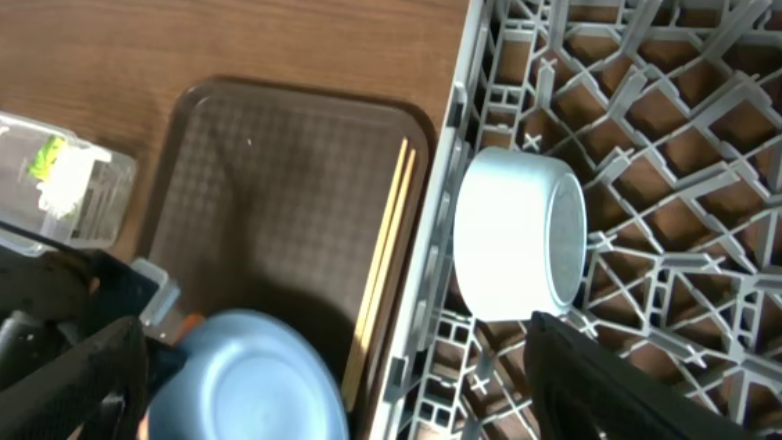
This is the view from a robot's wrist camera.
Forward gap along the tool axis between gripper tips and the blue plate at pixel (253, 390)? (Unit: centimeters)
23.9
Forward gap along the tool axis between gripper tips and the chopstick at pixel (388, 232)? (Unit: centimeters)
28.1
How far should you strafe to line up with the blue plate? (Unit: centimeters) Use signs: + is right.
-8.5
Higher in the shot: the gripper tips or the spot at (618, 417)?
the gripper tips
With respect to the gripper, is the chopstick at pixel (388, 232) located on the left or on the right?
right
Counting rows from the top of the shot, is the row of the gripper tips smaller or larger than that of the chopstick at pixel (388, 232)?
larger
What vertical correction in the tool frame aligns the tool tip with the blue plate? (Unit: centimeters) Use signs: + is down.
+28.5
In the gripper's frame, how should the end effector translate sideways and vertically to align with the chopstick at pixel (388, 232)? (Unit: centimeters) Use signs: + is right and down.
[+4.2, +13.4]
